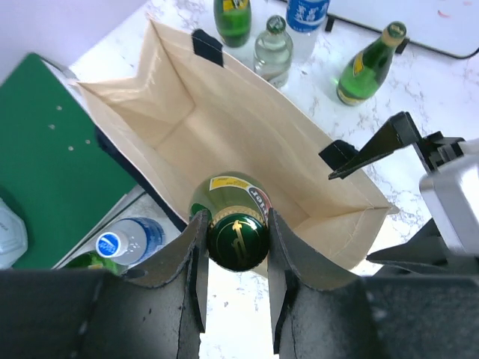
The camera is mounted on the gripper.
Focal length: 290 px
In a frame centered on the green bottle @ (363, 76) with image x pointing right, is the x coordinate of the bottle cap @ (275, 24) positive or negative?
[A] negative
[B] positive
A
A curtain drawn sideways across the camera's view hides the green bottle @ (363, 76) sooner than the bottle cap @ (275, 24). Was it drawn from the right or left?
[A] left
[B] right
B
